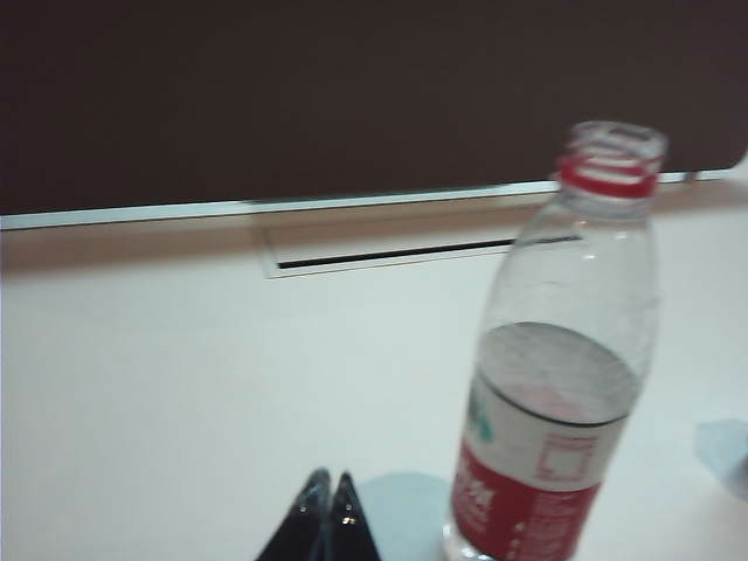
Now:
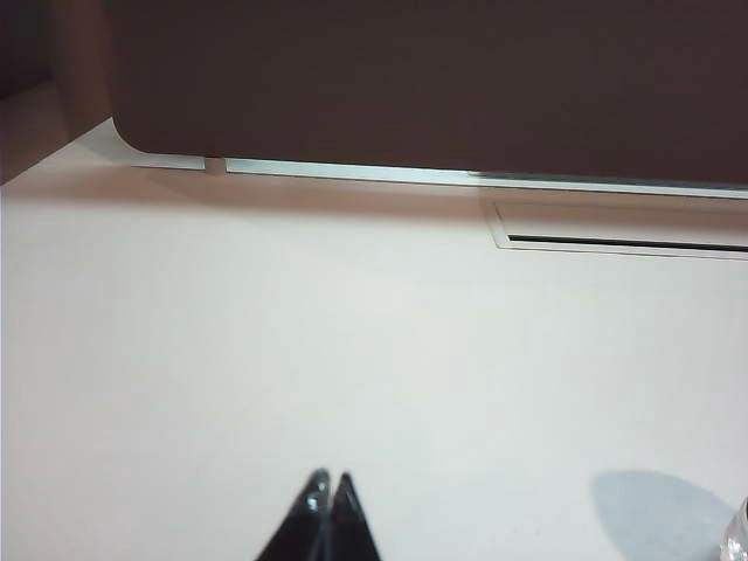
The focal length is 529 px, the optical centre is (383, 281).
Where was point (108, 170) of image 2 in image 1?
out of view
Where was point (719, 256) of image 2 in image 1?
[460, 255]
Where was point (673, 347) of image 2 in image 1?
[420, 350]
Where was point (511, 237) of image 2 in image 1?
[281, 265]
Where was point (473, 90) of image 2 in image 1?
[222, 124]
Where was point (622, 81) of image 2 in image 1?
[360, 107]
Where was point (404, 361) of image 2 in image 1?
[167, 424]
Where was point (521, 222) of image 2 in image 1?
[291, 248]
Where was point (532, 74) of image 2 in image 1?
[276, 106]
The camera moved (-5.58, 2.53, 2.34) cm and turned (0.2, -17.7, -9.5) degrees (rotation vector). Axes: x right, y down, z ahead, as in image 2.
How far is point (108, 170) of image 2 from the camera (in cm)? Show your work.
Match in image 1: out of view, so can't triangulate
Depth ≈ 61.0 cm
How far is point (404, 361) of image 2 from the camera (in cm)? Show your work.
Match in image 1: (167, 424)
Lens distortion: small
With the camera's turn undone = (167, 424) rotated by (-0.2, 17.7, 9.5) degrees = (322, 393)
Parallax in x = 322 − 404 = -82 px
Pixels from centre = 322 − 383 = -61 px
Depth = (focal length × move right − pixels from centre × move ahead) / parallax = (529 × (-5.58) − (-61) × 2.34) / (-82) = (-2951.82 − (-142.74)) / (-82) = -2809.08 / (-82) = 34.3 cm
